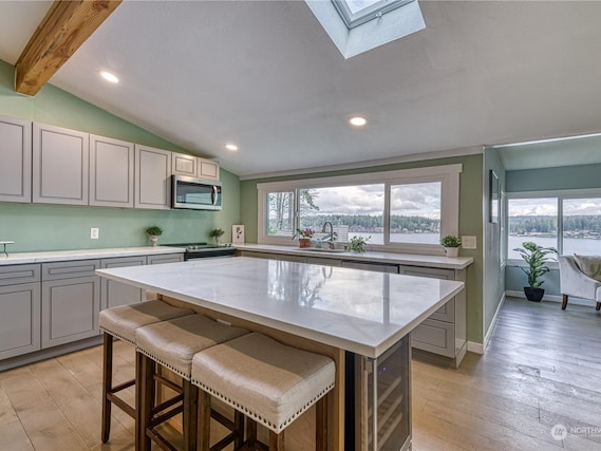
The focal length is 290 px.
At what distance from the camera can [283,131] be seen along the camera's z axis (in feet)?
10.6

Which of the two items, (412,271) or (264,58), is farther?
(412,271)

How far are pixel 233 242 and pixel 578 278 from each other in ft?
16.4

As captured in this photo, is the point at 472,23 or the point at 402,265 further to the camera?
the point at 402,265

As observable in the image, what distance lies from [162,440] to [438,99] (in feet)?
9.22

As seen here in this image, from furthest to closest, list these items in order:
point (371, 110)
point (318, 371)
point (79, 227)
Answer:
1. point (79, 227)
2. point (371, 110)
3. point (318, 371)

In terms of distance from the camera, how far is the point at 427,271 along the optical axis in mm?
2728

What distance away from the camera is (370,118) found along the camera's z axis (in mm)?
2728

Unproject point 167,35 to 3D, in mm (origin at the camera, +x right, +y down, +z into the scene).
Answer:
(-964, -1375, 2101)

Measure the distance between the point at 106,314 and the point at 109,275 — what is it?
22 cm

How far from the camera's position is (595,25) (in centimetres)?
161

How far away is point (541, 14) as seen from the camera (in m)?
1.58

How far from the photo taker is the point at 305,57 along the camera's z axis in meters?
2.09

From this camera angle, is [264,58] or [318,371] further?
[264,58]

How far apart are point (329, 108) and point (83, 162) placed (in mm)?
2522

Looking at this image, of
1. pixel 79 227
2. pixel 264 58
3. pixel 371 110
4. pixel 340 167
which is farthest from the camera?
pixel 340 167

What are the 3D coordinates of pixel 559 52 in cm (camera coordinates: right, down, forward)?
(152, -102, 179)

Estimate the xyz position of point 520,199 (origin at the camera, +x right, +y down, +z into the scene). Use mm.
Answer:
(3820, -462, 5265)

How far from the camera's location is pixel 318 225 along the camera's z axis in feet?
14.1

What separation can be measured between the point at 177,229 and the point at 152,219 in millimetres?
388

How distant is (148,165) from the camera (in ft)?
11.4

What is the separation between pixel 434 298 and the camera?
1250 mm

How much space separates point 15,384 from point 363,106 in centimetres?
353
